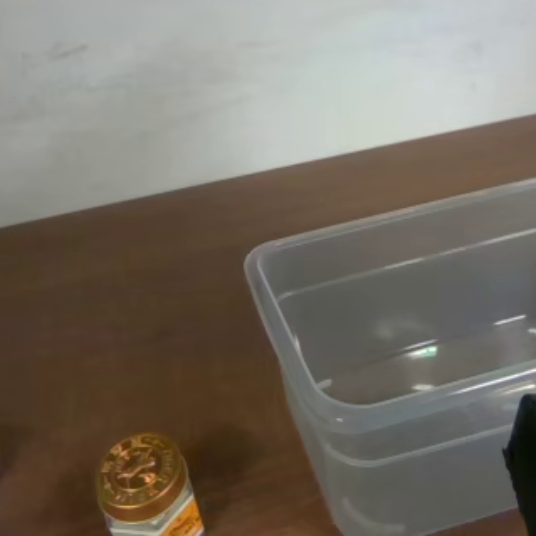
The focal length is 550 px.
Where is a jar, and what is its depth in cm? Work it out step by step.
Pixel: (147, 503)
Opposite edges: (99, 504), (186, 479)
Size in pixels = √((186 - 99)² + (504 - 479)²) = 91 px
Real size ≈ 3.8 cm
Depth = focal length × real size / size in pixels = 550 × 3.8 / 91 = 23.0 cm
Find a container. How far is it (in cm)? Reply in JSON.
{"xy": [457, 303], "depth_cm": 34.2}
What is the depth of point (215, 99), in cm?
59.7
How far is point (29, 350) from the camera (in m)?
0.408
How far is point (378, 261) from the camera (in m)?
0.313
